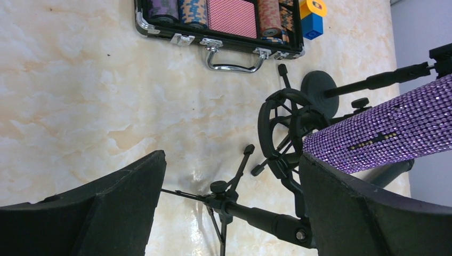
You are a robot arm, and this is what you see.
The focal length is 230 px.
Input: Which way is the purple microphone near [401, 132], left or right of the gripper jaws?
Output: right
